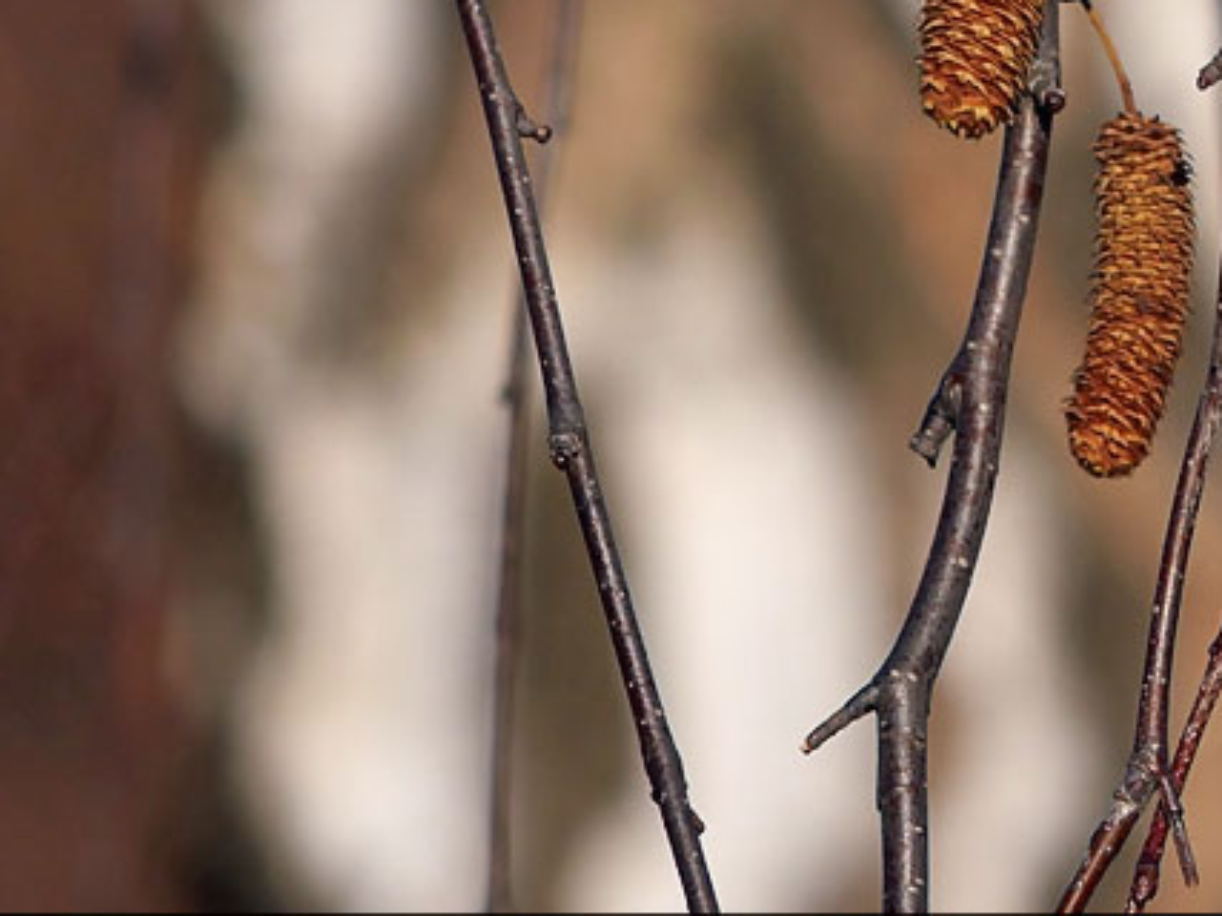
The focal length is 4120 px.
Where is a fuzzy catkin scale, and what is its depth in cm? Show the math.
Position in the image: (1131, 296)
Opposite edges: (1111, 476), (1154, 115)
Size in the image = √((1154 - 1111)² + (476 - 115)²) = 364 px
True size ≈ 2.7 cm
Distance = focal length × true size / size in the image = 4120 × 2.7 / 364 = 30.6 cm
